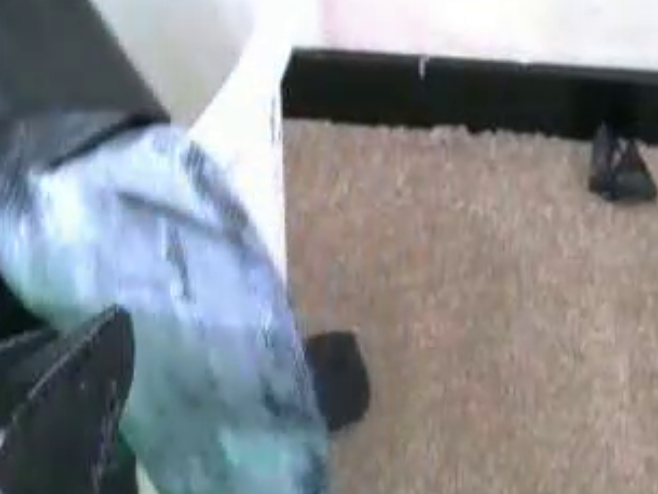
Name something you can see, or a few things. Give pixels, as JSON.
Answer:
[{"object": "bag", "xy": [199, 441]}]

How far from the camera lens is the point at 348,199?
57.1 cm

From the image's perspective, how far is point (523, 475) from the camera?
437mm

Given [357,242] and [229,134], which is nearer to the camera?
[229,134]

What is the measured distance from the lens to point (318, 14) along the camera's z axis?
57.5 centimetres

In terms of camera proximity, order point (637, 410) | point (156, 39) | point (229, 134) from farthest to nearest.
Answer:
point (637, 410) → point (156, 39) → point (229, 134)

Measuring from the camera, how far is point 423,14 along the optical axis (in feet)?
1.828

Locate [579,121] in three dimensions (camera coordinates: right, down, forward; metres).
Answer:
(0.209, -0.078, 0.585)

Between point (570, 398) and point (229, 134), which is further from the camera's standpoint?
point (570, 398)

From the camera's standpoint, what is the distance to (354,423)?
465 millimetres

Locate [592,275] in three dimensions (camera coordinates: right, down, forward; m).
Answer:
(0.198, 0.016, 0.519)

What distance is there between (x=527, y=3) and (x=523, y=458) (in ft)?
0.853

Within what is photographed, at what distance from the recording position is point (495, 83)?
0.578m

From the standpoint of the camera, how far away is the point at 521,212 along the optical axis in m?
0.554

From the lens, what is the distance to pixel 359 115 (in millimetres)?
610

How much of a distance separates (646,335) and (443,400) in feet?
0.501

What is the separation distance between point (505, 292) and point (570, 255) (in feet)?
0.193

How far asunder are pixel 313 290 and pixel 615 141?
0.266 m
